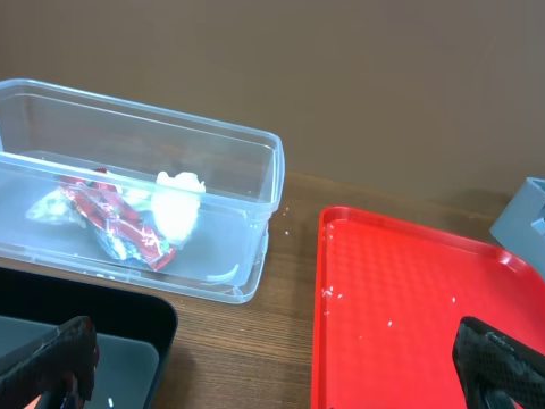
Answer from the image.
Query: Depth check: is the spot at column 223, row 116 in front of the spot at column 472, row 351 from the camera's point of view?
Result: no
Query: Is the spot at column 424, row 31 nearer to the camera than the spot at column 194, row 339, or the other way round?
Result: spot at column 194, row 339
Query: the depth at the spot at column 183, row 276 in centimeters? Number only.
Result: 33.9
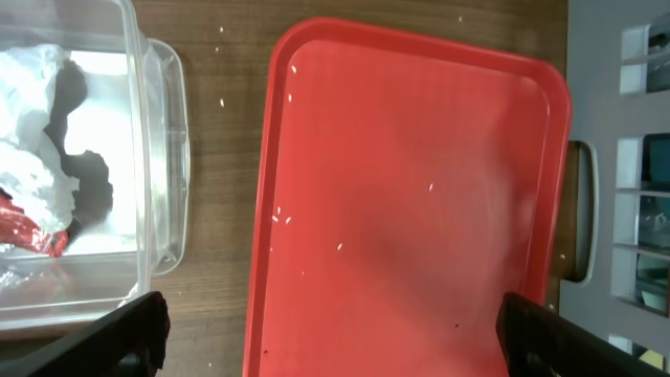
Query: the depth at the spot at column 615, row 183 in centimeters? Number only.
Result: 31.7
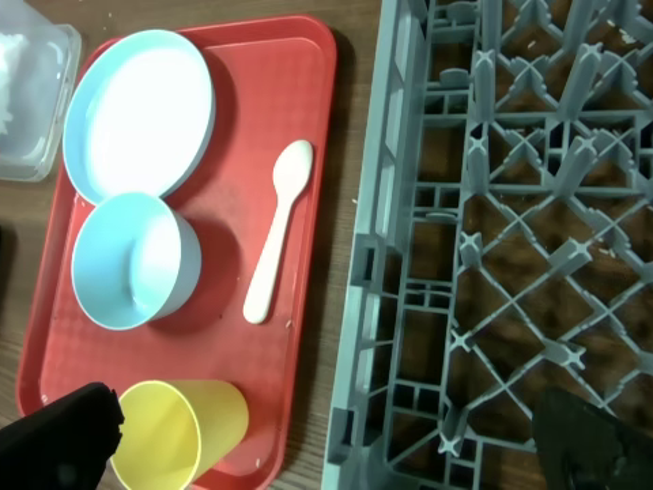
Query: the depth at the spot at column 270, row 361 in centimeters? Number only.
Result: 35.8
